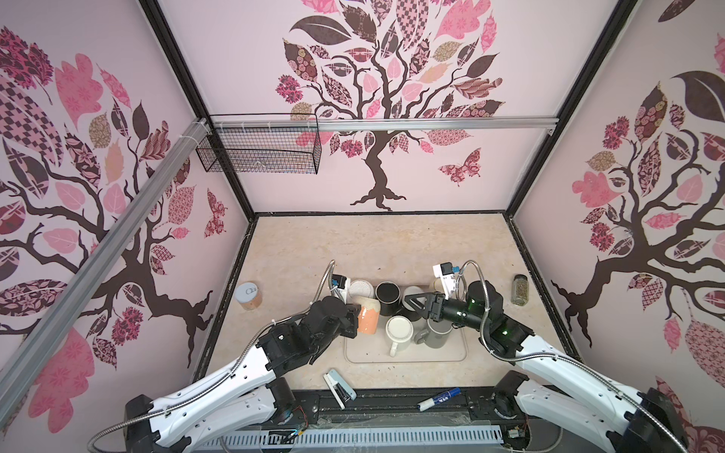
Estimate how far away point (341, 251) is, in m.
1.107
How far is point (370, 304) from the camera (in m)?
0.765
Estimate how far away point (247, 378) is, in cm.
46.5
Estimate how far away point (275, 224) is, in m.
1.213
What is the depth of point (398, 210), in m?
1.251
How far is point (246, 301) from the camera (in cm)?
90.4
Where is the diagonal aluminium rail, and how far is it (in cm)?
(164, 167), 73.0 cm
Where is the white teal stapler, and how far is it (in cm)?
(343, 394), 76.0 cm
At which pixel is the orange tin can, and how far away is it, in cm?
(247, 294), 91.9 cm
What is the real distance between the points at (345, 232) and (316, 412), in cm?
65.8
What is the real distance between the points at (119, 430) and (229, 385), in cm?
14.7
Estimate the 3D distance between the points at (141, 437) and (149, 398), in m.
0.071
